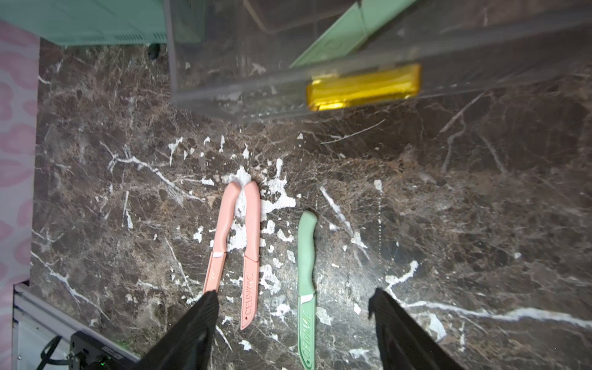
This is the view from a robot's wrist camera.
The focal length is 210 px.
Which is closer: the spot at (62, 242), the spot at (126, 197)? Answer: the spot at (126, 197)
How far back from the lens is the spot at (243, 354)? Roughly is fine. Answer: about 26 cm
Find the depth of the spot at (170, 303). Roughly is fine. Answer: about 30 cm
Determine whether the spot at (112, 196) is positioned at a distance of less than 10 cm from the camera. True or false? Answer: false
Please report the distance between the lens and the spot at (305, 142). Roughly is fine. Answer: about 23 cm
